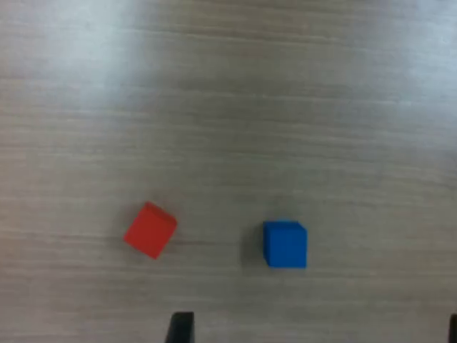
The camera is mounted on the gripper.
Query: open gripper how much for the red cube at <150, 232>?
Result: About 25 mm
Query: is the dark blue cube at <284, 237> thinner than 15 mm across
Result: No
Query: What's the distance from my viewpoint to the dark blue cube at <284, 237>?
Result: About 287 mm
